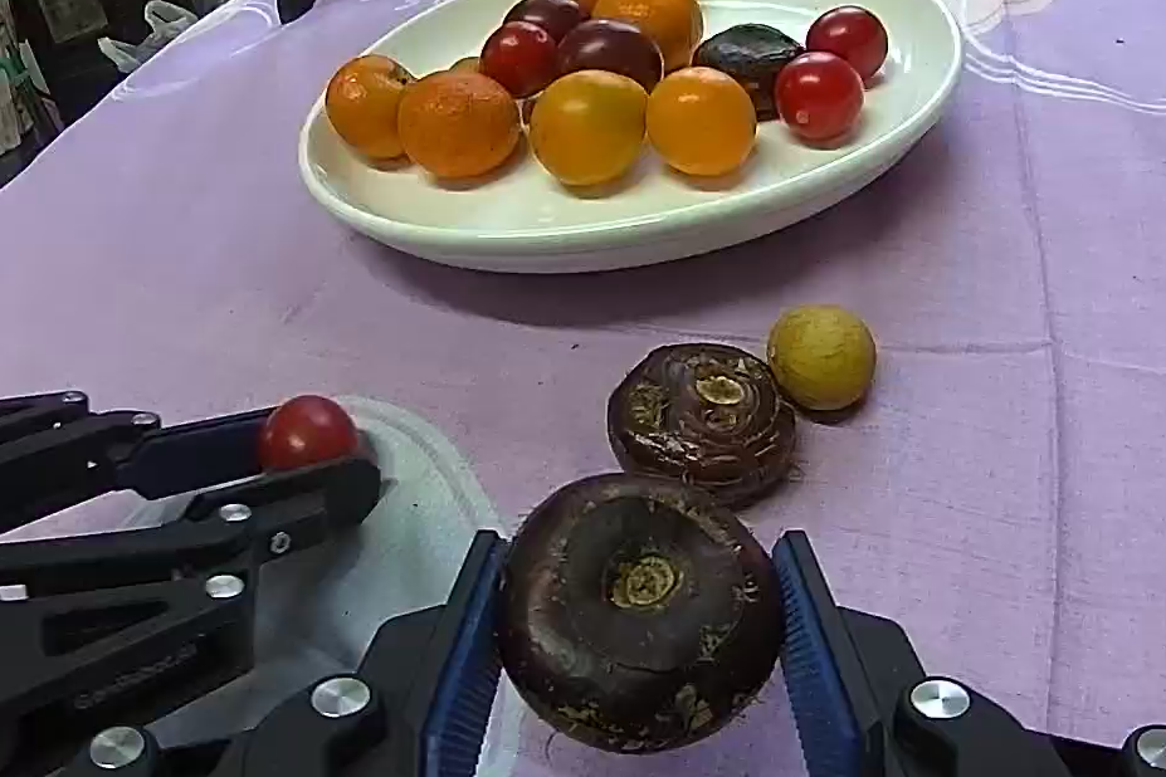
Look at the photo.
How much jaw opening does the small yellow fruit require, in centimeters? Use a full sentence. Answer: Width-wise, the small yellow fruit comes in at 2.6 cm.
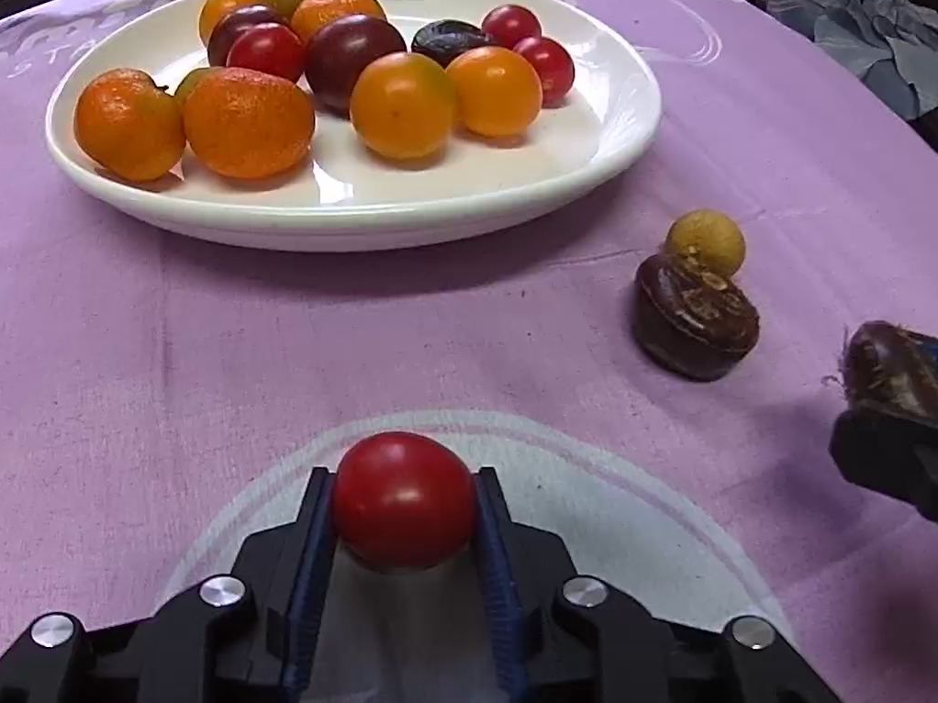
How much jaw opening does the red cherry tomato require, in centimeters? Use a full sentence. Answer: Width-wise, the red cherry tomato comes in at 2.9 cm.
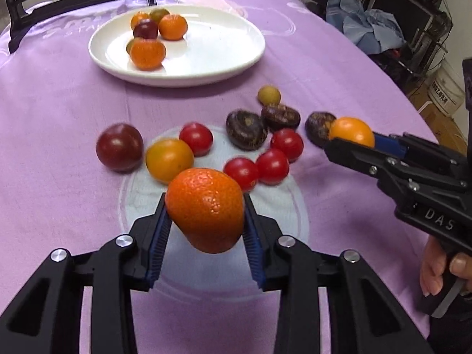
How much jaw opening does the bumpy deep-orange mandarin require, in centimeters? Use a full sentence. Answer: Width-wise, the bumpy deep-orange mandarin comes in at 3.3 cm.
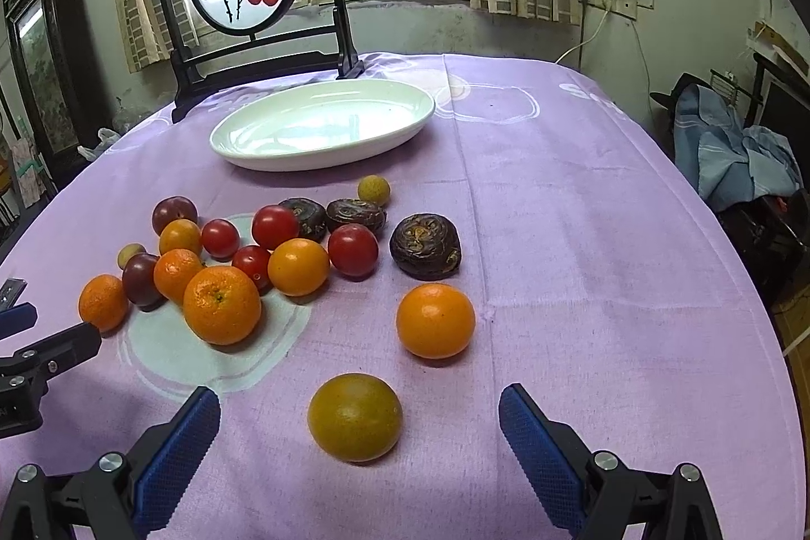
How much jaw opening does the small orange fruit require, in centimeters? Use a full sentence. Answer: Width-wise, the small orange fruit comes in at 3.9 cm.
